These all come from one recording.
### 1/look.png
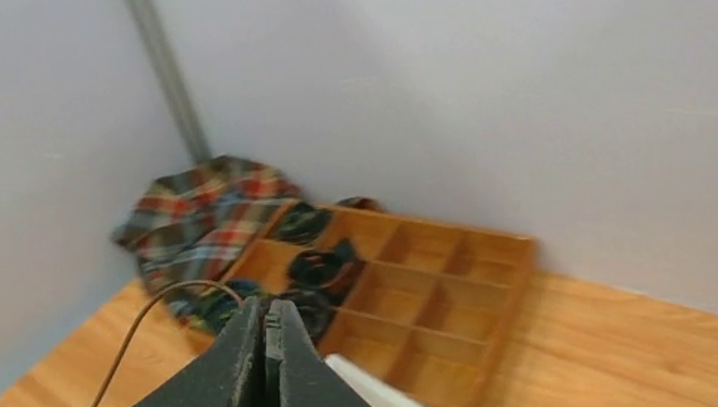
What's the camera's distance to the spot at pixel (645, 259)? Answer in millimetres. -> Roughly 715 mm
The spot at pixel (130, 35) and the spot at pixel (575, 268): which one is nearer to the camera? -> The spot at pixel (575, 268)
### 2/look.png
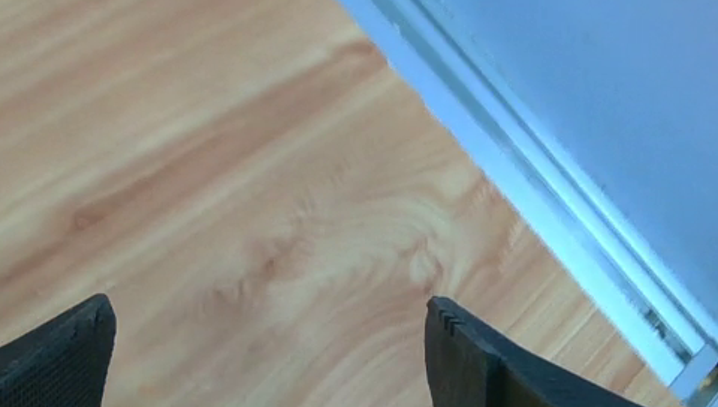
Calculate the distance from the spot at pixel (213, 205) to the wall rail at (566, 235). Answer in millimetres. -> Roughly 162 mm
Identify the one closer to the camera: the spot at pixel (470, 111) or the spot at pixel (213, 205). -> The spot at pixel (213, 205)
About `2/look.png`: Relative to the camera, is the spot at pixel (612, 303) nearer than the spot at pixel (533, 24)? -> Yep
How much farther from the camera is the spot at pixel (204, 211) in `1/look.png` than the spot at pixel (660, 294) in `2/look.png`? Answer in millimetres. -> 626 mm
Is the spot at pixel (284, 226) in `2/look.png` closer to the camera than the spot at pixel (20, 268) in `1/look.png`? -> Yep
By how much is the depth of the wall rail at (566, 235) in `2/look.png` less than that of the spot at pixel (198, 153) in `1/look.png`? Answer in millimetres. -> 756 mm
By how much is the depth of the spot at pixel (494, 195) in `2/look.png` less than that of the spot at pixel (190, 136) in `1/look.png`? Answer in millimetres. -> 757 mm
